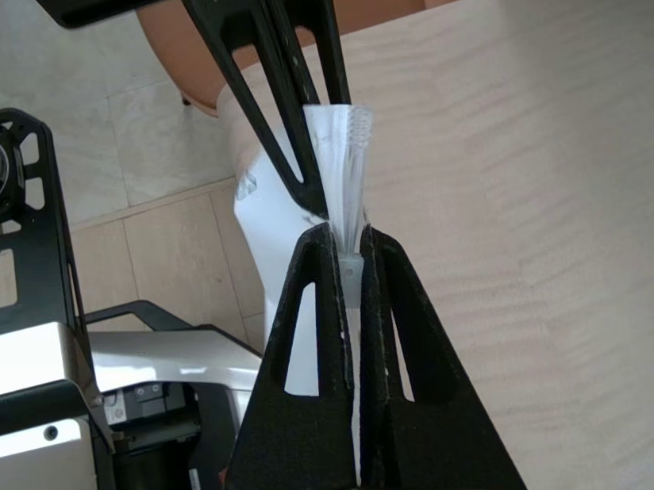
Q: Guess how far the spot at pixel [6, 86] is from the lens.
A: 1373 millimetres.
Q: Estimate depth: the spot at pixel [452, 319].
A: 276 millimetres.
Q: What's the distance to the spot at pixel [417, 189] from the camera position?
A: 300 millimetres.
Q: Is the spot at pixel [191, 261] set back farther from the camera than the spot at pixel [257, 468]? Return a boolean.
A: True
